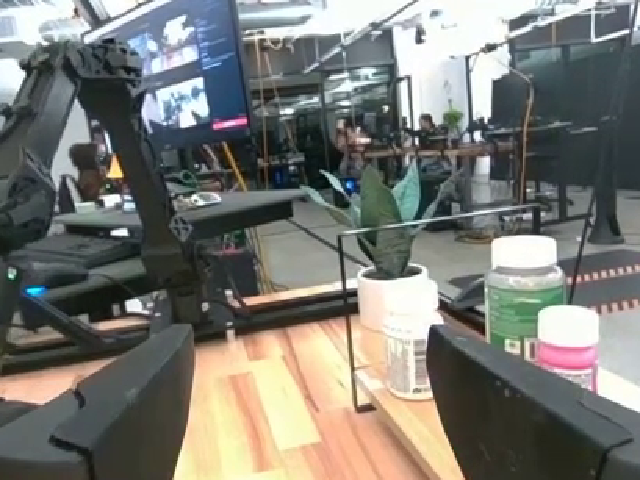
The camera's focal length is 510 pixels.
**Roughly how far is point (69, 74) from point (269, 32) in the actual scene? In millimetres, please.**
4665 millimetres

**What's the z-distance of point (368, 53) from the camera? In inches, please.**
195.1 inches

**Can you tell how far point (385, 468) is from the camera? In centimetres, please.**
41.0 centimetres

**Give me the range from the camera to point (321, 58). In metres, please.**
4.920 metres

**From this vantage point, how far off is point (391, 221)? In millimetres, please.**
635 millimetres

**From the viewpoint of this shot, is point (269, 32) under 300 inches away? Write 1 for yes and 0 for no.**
1

